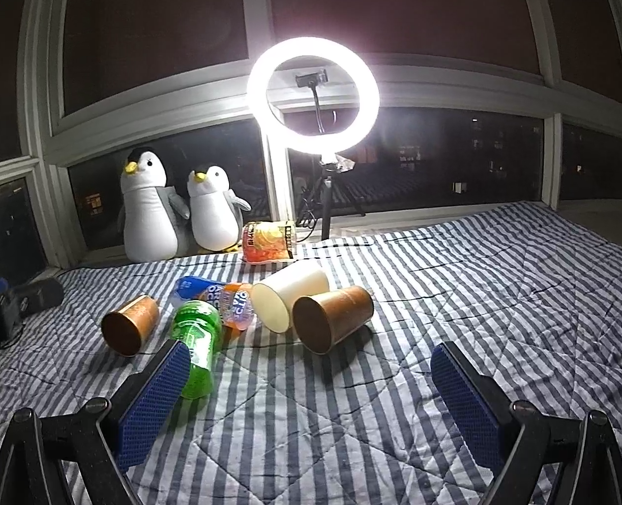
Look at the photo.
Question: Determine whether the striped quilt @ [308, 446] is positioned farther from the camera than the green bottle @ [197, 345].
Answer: Nope

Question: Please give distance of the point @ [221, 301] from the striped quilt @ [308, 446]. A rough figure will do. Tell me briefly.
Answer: I get 22 cm.

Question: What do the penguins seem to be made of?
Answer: Soft plush fabric

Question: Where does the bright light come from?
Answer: A glowing ring light

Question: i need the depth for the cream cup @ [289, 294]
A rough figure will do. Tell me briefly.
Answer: That's 37 cm.

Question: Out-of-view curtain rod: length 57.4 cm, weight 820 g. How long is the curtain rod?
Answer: 57.4 cm

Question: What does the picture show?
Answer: A gripper's two jaws reach over a striped quilted cover with cups and bottles lying on it, and two penguin plushes and a ring light stand by the windows behind.

